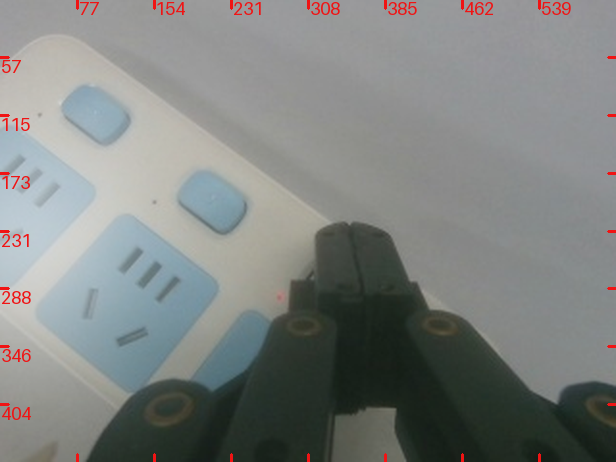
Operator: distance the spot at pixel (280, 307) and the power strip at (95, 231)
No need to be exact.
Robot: About 5 centimetres.
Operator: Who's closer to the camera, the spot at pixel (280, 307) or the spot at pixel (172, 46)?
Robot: The spot at pixel (280, 307).
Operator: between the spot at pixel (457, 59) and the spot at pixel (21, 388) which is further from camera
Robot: The spot at pixel (457, 59).
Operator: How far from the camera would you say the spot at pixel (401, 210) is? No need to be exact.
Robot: About 15 centimetres.
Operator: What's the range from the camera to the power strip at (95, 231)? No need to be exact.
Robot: About 11 centimetres.
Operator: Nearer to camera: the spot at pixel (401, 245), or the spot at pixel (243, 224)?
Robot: The spot at pixel (243, 224).
